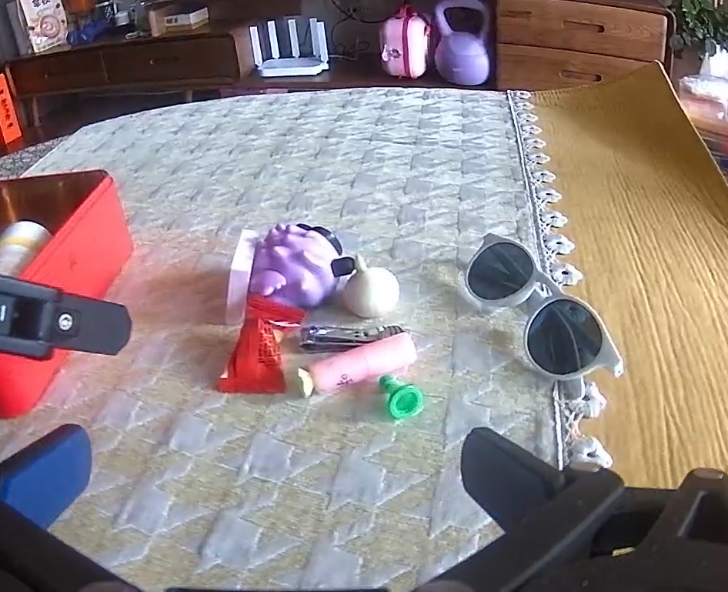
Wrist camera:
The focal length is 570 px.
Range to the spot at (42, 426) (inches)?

10.4 in

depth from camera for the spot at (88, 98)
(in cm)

228.3 cm

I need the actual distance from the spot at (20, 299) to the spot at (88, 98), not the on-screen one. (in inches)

102.7 in

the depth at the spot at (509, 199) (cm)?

43.0 cm

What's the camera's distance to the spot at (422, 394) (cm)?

26.8 cm

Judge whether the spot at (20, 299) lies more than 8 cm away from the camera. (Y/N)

Y

